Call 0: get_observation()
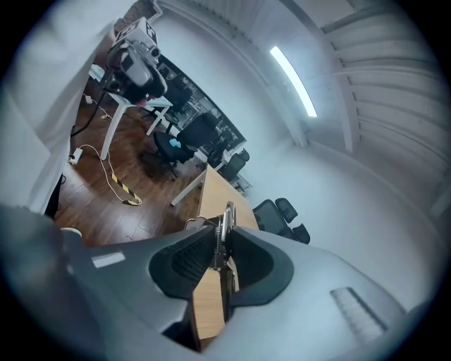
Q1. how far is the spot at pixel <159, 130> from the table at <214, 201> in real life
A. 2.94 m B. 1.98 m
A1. B.

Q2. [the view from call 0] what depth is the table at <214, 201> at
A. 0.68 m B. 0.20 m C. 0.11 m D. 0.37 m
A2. A.

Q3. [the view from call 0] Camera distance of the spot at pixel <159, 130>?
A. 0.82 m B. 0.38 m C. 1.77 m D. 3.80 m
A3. C.

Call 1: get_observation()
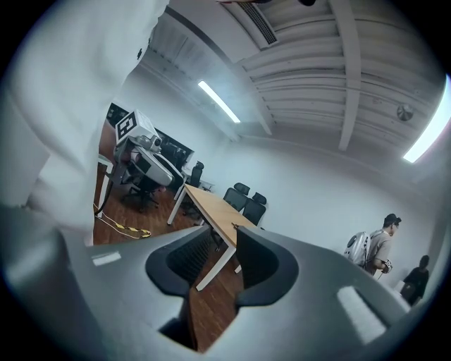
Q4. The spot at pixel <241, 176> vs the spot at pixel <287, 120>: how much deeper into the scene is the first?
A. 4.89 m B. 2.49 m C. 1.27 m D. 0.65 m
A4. D.

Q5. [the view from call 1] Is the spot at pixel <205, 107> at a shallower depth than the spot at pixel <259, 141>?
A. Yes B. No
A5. A.

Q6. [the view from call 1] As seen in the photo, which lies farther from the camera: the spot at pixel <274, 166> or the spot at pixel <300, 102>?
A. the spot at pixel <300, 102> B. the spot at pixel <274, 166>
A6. B.

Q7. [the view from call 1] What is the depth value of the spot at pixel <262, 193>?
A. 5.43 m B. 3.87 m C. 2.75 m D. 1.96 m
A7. D.

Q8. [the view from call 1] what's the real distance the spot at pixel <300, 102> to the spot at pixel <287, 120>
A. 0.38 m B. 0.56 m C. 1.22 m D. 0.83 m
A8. B.

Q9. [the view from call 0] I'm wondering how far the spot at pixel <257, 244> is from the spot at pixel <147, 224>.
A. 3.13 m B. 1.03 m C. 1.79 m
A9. B.

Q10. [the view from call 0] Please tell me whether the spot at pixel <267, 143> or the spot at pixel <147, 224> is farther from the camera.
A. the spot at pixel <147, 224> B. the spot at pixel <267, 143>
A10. B.

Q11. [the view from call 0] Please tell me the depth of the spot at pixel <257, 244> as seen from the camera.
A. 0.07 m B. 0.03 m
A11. A.

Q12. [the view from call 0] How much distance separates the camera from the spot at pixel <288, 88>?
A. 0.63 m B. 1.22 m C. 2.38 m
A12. B.

